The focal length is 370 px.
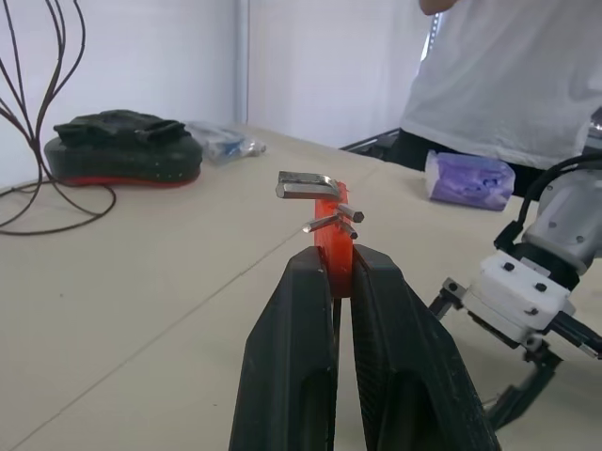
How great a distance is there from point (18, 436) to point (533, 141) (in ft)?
2.979

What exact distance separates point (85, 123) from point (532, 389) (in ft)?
1.908

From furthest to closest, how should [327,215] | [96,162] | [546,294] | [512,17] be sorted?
1. [512,17]
2. [96,162]
3. [546,294]
4. [327,215]

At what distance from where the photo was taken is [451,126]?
2.758 ft

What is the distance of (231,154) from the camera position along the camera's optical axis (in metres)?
0.674

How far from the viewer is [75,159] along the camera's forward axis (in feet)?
1.667

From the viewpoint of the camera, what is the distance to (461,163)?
0.681m

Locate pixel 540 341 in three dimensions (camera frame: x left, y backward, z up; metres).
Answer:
(-0.139, -0.214, -0.068)

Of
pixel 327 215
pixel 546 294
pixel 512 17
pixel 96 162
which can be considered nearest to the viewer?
pixel 327 215

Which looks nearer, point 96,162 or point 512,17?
point 96,162

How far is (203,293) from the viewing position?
1.178 ft

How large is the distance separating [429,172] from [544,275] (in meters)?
0.506

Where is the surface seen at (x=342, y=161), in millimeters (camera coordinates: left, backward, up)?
(-87, -794, 138)

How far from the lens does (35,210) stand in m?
0.463

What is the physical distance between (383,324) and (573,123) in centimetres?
88.8

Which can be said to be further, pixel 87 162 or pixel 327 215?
pixel 87 162

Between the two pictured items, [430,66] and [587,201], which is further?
[430,66]

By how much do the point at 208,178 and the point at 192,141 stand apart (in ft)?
0.210

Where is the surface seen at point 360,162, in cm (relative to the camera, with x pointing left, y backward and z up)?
(-12.8, -81.1, 13.9)

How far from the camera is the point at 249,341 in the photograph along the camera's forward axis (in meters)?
0.068

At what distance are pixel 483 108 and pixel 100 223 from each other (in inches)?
30.13

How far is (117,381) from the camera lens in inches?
10.50

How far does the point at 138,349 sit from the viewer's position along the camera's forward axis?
11.55 inches
